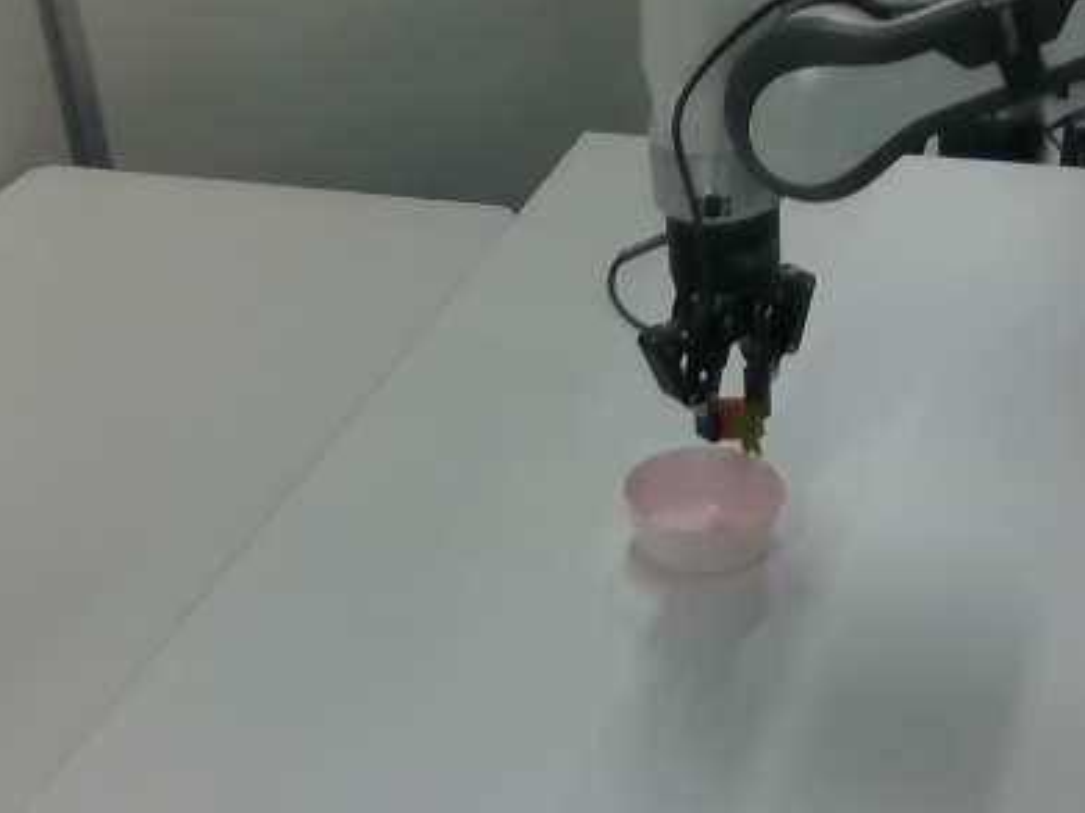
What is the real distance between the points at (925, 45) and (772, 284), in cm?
28.4
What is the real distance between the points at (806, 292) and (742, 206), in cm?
13.1
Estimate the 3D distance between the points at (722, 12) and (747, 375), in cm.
29.3
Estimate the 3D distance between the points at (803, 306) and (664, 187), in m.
0.16
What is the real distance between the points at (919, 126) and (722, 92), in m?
0.15
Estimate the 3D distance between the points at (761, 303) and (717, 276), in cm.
5.8
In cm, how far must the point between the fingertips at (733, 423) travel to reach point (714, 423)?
3.3
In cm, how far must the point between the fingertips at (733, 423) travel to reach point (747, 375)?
3.5
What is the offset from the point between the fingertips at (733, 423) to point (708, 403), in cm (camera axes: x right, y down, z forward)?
-2.3, -1.0, -3.4
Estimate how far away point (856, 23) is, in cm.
91.1
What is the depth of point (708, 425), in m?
1.19
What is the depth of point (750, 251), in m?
1.09
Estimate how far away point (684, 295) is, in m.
1.12
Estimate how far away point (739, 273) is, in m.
1.10
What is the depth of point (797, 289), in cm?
116.9
